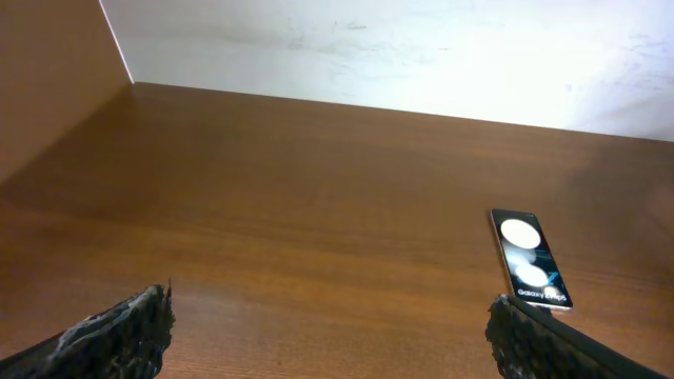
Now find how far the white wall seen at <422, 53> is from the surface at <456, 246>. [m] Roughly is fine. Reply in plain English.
Best guess: 0.41 m.
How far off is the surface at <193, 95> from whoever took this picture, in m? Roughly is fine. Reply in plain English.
Close to 0.77 m.
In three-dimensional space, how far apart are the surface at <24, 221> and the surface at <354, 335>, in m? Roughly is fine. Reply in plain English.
I get 0.48 m.
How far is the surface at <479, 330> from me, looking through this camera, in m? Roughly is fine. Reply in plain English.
It's 0.40 m away.
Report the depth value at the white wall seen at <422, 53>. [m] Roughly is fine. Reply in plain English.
0.69 m, roughly.
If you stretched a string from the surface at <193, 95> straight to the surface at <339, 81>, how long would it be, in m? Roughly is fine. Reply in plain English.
Around 0.33 m, point to point.
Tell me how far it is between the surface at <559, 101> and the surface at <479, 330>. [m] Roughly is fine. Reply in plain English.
0.57 m or so.
